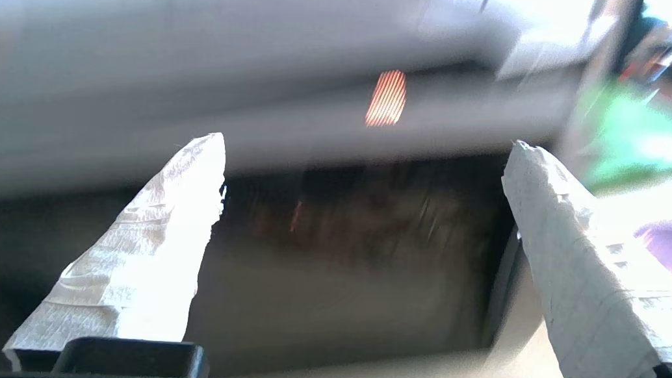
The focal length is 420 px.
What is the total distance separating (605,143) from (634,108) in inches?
6.32

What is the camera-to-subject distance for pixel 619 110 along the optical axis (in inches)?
31.49

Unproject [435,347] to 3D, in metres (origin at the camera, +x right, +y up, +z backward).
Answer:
(0.099, -0.158, -0.425)

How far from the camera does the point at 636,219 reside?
1.956ft

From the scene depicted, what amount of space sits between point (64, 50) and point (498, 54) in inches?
16.30

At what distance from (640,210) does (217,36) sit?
0.623 m

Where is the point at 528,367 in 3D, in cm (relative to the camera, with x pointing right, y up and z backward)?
(19.0, -17.6, -42.3)

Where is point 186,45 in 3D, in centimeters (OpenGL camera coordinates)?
(-14.8, 14.2, -40.4)

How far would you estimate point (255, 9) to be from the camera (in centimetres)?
50.0

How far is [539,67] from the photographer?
0.339 m

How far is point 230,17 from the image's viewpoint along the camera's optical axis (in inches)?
18.65

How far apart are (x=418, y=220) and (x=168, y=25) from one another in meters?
0.355

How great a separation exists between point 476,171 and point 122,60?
1.110 feet

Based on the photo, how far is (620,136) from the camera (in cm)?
72.6

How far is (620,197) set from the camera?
0.636 meters

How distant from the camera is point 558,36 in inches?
12.84

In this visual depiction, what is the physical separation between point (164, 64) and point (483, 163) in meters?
0.297

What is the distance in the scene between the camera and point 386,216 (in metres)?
0.380
